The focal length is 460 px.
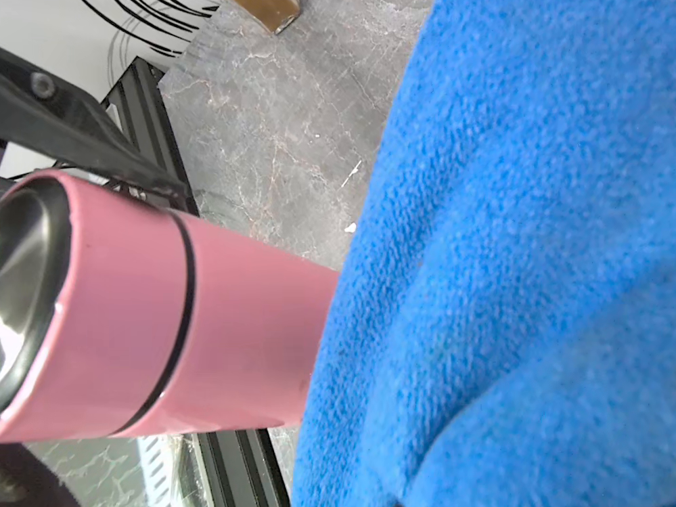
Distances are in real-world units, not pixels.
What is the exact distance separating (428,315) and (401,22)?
0.359m

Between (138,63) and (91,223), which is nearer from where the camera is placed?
(91,223)

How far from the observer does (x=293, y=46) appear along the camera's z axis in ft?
1.547

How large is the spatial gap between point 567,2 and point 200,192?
464mm

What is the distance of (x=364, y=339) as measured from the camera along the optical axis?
0.104 metres

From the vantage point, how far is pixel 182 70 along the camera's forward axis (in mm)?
598

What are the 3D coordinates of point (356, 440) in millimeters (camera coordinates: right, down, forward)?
(5, 39, 104)

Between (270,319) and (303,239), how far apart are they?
0.256 metres

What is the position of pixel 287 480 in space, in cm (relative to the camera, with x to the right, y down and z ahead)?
(-3.3, 15.2, 34.3)

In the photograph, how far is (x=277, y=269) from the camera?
0.485 feet

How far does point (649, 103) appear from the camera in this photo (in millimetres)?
65

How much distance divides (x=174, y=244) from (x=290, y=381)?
0.050 meters

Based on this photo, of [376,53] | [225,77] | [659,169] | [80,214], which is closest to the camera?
[659,169]

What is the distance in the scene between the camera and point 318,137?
41.6 cm

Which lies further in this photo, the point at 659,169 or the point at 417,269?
the point at 417,269

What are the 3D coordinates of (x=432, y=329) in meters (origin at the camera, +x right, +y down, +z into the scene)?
(0.018, 0.013, 0.083)

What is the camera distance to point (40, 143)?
132 mm

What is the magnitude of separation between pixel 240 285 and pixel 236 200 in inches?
13.38

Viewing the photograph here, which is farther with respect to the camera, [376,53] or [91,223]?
[376,53]

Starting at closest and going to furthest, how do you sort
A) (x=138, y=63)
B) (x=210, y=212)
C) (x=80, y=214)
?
(x=80, y=214)
(x=210, y=212)
(x=138, y=63)

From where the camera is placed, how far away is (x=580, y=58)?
7.2 centimetres

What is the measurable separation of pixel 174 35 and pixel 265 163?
31.9 centimetres

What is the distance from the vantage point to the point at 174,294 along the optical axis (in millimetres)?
126
